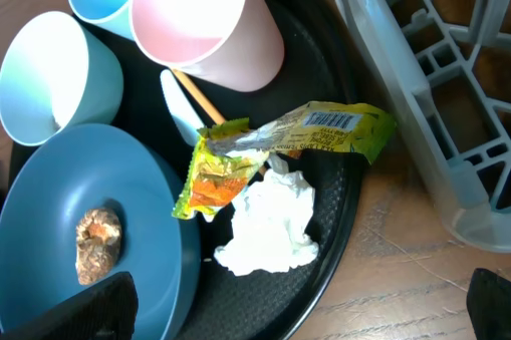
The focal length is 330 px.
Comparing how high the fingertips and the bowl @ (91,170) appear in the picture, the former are lower.
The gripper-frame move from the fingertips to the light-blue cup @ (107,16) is 12.4 centimeters left, 8.0 centimeters up and 15.5 centimeters forward.
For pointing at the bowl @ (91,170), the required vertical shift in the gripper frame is down.
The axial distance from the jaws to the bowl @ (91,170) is 19.2 centimeters.
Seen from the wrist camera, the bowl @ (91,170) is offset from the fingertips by 18.9 centimeters left.
